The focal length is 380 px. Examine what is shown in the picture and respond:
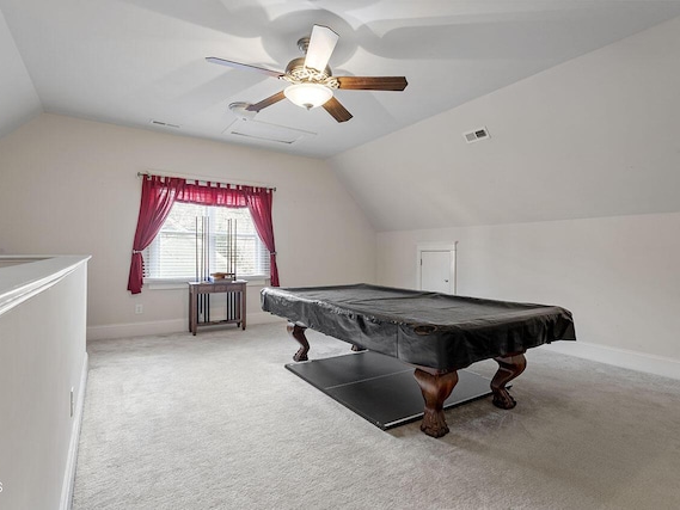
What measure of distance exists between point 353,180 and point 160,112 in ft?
9.67

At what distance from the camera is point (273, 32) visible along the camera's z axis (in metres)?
2.66

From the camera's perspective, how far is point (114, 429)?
90.3 inches

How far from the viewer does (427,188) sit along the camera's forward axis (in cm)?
519

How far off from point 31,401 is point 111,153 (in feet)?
14.4

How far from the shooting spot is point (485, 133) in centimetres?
393

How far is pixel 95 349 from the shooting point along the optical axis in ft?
13.3

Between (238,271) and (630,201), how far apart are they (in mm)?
4680

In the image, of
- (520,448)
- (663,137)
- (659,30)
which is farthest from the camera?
(663,137)

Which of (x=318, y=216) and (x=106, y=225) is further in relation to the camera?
(x=318, y=216)

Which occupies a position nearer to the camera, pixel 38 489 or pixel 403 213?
pixel 38 489

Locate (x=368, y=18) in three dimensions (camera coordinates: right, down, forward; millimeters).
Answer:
(187, -1532, 2478)

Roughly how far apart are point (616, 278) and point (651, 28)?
2.28m

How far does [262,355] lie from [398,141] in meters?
3.03

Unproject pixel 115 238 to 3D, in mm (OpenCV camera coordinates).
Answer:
(-2684, -201, 4621)

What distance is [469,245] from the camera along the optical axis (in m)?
5.24

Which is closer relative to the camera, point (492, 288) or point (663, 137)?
point (663, 137)

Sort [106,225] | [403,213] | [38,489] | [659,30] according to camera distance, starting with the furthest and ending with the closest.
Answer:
[403,213], [106,225], [659,30], [38,489]

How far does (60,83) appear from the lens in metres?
3.47

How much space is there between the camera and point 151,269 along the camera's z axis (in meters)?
4.88

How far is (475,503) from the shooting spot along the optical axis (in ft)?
5.34

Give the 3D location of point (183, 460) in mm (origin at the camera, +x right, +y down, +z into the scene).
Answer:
(-797, 1048, 1966)

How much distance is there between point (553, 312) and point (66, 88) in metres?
4.52
